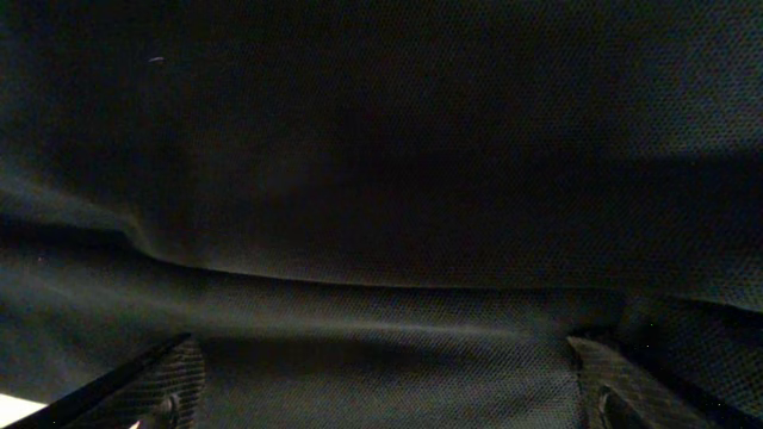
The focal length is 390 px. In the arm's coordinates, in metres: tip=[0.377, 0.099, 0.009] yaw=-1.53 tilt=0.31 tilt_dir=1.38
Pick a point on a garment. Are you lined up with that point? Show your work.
Garment: pixel (385, 190)
Where the gripper would land: (389, 329)
Offset right in the picture ~ -0.002 m
Offset up in the picture ~ 0.038 m
Picture right, in the arm's axes = (cos(yaw), sin(yaw)) = (cos(-1.53), sin(-1.53)) = (0.041, -0.999)
Picture up, in the arm's axes = (-sin(yaw), cos(yaw)) = (0.999, 0.041)
Move = offset right * picture right + offset up * picture up = -0.002 * (0.041, -0.999) + 0.038 * (0.999, 0.041) = (0.038, 0.004) m
New position = tip + move = (0.377, 0.099) + (0.038, 0.004) = (0.415, 0.103) m
Length of the move = sqrt(0.038**2 + 0.004**2) = 0.038 m
Lined up (within 0.02 m)? 0.038 >= 0.02, so no
